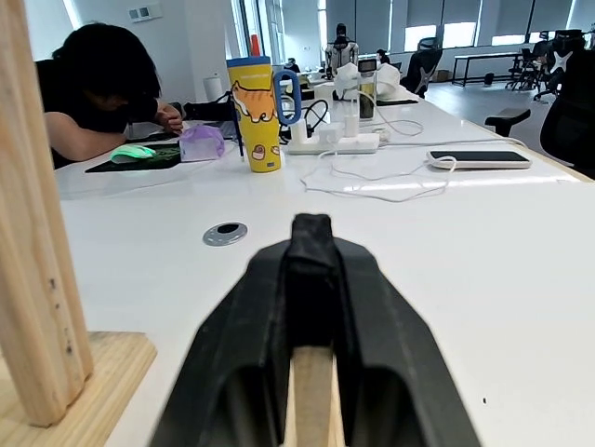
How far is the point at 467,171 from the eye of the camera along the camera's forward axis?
0.436 metres

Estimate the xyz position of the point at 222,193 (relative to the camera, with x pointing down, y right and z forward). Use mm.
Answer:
(-73, -129, 464)

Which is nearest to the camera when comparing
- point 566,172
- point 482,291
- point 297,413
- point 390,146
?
point 297,413

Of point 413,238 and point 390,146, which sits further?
point 390,146

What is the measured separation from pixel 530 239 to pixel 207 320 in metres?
0.329

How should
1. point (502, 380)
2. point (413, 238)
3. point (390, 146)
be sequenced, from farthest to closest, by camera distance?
point (390, 146), point (413, 238), point (502, 380)

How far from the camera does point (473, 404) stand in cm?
16.0

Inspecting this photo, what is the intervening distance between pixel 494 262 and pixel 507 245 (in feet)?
0.110

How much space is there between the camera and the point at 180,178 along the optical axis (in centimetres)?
54.4

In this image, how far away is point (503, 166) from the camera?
1.439ft

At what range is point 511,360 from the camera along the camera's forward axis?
0.587ft

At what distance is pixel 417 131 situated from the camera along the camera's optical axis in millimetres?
666

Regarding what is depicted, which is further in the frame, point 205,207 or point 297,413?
point 205,207

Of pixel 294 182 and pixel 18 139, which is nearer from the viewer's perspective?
pixel 18 139

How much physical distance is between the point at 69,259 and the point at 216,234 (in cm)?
20.9

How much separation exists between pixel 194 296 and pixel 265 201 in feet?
0.651

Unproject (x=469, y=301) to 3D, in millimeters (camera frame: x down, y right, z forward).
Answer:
(50, 132, 222)

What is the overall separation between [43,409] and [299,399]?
15.2cm

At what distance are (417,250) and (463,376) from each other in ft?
0.430

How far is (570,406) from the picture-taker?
152mm

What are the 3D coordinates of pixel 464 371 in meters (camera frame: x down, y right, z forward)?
(0.083, 0.102, 0.176)

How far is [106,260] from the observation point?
0.323m

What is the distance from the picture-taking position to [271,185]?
472mm
